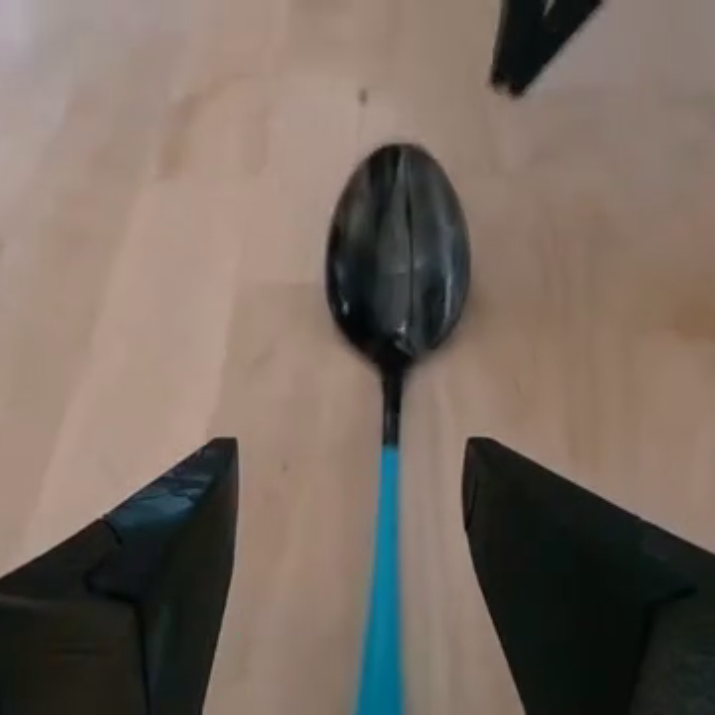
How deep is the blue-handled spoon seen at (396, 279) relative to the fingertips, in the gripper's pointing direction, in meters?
Approximately 0.080 meters.

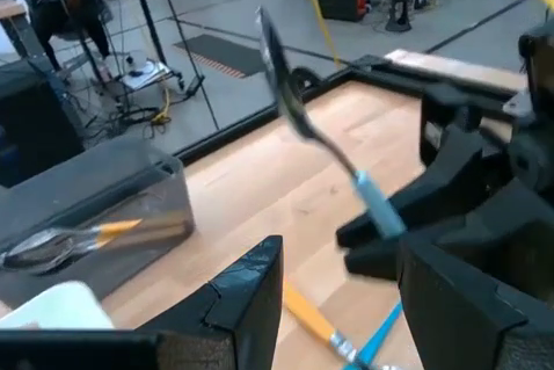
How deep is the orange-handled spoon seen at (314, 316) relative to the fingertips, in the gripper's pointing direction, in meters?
Approximately 0.163 meters.

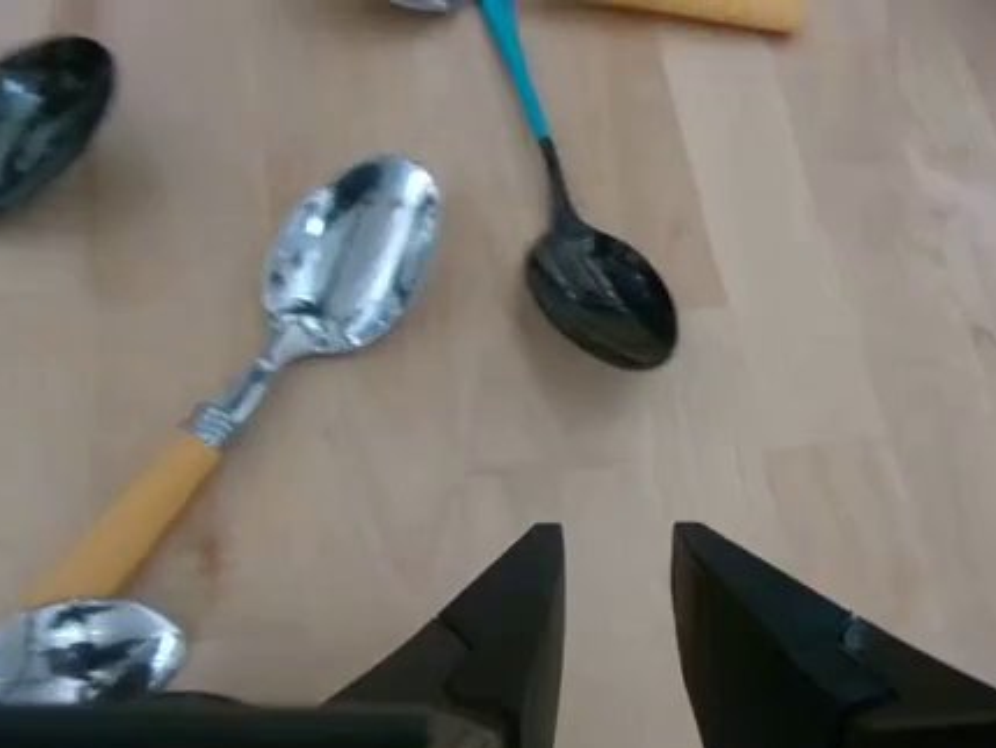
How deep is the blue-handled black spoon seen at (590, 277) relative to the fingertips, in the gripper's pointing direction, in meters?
Approximately 0.118 meters.

